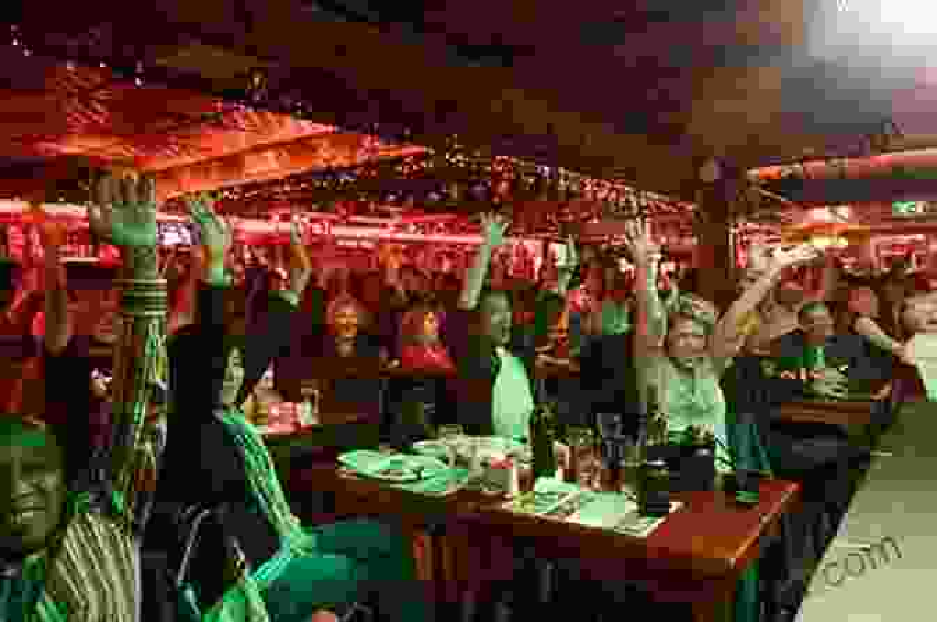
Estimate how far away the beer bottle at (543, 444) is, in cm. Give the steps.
Endpoints: (543, 401), (546, 477)
Physical size ~ 28.3 cm
Apparent size = sqrt((546 - 543)**2 + (477 - 401)**2) = 76 px
Focal length ~ 660 px
Distance = focal length * physical size / apparent size = 660 * 28.3 / 76 = 245.8 cm
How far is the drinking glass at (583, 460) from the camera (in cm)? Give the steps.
Endpoints: (583, 425), (586, 486)
Physical size ~ 22.5 cm
Apparent size = sqrt((586 - 583)**2 + (486 - 425)**2) = 61 px
Distance = focal length * physical size / apparent size = 660 * 22.5 / 61 = 243.4 cm
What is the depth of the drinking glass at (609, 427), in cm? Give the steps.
Endpoints: (597, 425), (623, 425)
Physical size ~ 9.8 cm
Apparent size = 623 - 597 = 26 px
Distance = focal length * physical size / apparent size = 660 * 9.8 / 26 = 248.8 cm
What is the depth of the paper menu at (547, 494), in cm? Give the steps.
Endpoints: (503, 503), (579, 503)
Physical size ~ 26.4 cm
Apparent size = 579 - 503 = 76 px
Distance = focal length * physical size / apparent size = 660 * 26.4 / 76 = 229.3 cm
